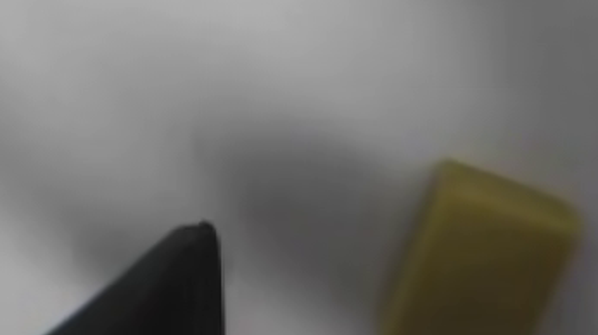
how far do I still have to push forward to be even with the yellow eraser at (474, 275)
0.6 cm
